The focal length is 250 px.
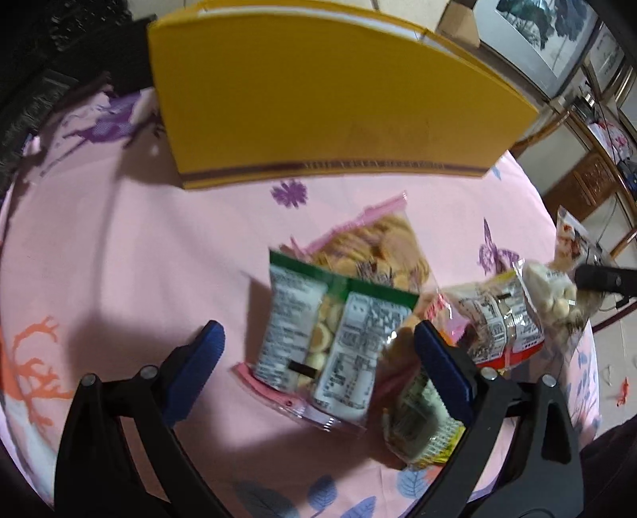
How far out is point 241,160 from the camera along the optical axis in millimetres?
150

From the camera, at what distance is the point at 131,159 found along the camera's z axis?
16.0 centimetres

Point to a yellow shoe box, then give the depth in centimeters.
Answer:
(319,108), 12.6 centimeters

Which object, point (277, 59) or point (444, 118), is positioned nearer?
point (277, 59)

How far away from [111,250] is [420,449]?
215 millimetres

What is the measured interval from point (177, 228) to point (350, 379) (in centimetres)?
13.7

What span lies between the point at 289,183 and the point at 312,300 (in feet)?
0.35

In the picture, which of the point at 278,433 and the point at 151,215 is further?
the point at 151,215

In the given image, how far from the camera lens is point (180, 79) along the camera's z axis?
83 millimetres

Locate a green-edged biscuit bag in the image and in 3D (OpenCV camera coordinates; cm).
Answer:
(327, 339), at (0.4, 3.5, 9.6)

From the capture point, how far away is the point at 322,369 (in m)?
0.10

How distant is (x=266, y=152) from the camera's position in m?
0.15

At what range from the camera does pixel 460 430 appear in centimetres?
8.2

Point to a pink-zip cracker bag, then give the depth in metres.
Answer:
(374, 247), 0.130 metres

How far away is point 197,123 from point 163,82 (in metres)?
0.04

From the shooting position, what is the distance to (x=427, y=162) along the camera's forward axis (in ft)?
0.65

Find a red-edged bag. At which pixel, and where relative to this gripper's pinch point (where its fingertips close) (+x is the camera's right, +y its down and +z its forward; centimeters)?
[502, 323], offset (11.1, 0.7, -1.8)

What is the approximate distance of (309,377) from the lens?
3.84 inches

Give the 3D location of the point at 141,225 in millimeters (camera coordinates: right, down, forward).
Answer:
(-122, -19, 136)

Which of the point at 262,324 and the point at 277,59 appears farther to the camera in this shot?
the point at 262,324

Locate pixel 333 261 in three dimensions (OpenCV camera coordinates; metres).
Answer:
(0.008, 0.004, 0.128)
